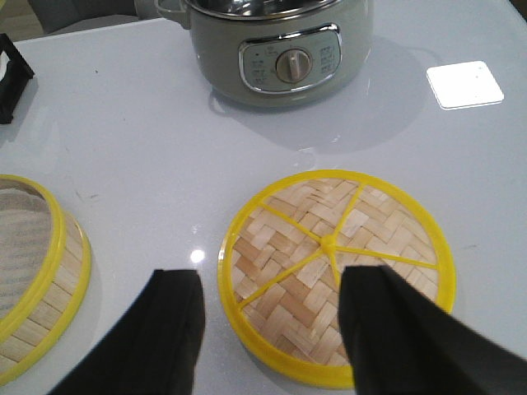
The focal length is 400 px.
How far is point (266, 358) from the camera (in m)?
0.351
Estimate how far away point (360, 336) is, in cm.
8.9
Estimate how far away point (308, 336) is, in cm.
34.8
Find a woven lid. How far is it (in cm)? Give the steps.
Pixel: (319, 222)
Edges: (241, 338), (416, 203)
Span in the image = √((416 − 241)² + (338 − 203)²) = 221 px
Real span ≈ 22.0 cm
Depth = focal length × real span / span in the image = 400 × 22.0 / 221 = 39.8 cm
